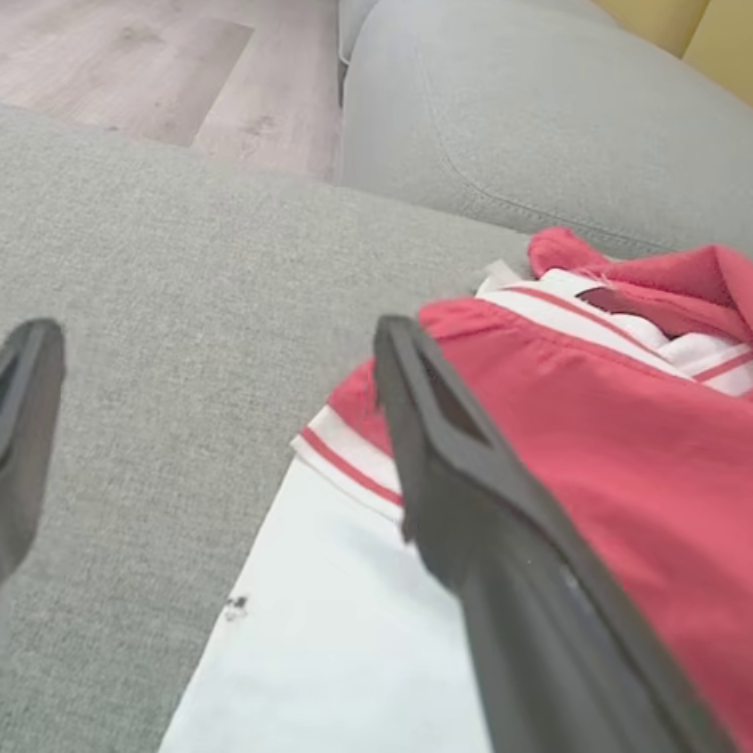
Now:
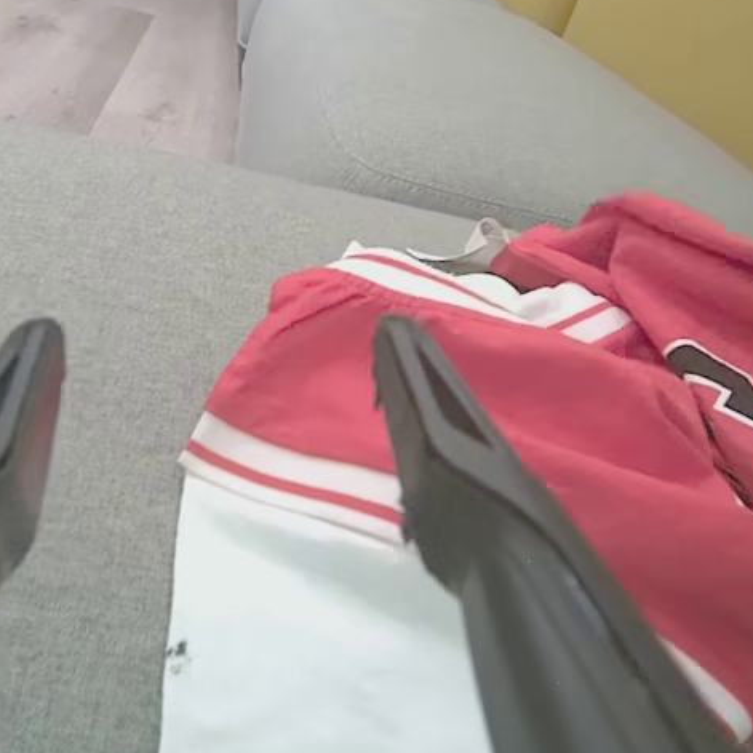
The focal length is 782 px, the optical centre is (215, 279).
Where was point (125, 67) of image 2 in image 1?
[226, 80]
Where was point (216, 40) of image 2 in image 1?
[316, 55]
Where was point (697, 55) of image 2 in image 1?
out of view
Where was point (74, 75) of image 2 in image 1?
[176, 87]
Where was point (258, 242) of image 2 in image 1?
[391, 270]
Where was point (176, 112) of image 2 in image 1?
[276, 126]
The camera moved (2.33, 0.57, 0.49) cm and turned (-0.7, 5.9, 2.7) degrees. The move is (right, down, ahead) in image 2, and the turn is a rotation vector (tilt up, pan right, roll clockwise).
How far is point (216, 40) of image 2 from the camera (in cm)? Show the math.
Match in image 1: (316, 55)
Lens distortion: small
Without the rotation = (316, 55) rotated by (0.7, -5.9, -2.7) degrees = (224, 44)
Shift in x = 224 - 216 = 8 px, too small to triangulate
Estimated depth ~ 223.1 cm
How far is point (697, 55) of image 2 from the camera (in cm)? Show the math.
Match in image 1: out of view, so can't triangulate
Estimated depth ~ 113.2 cm
